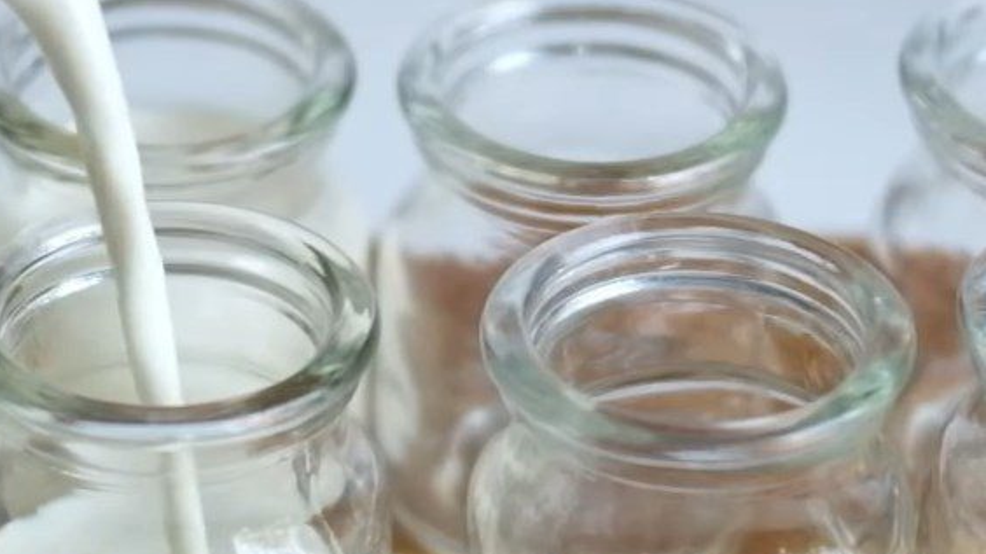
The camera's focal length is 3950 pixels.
The span of the jar rim @ (x=680, y=266) along its longest direction is 5.5 centimeters.
